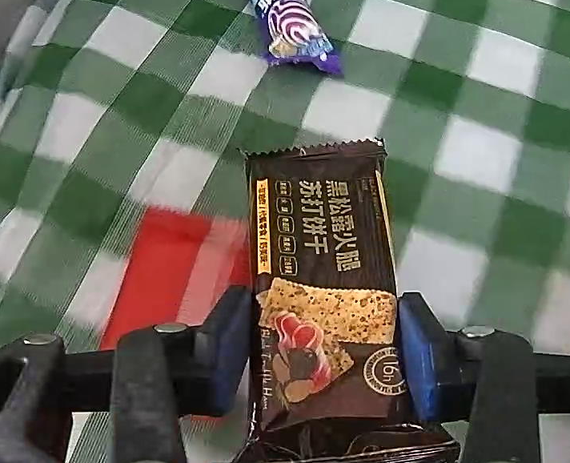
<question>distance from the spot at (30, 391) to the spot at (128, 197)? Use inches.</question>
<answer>7.2</answer>
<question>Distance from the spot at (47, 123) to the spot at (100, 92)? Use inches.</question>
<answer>1.2</answer>
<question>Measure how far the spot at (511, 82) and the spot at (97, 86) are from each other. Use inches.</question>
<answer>7.7</answer>
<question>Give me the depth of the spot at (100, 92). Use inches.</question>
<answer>10.3</answer>
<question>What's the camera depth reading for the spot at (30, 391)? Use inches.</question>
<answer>3.0</answer>
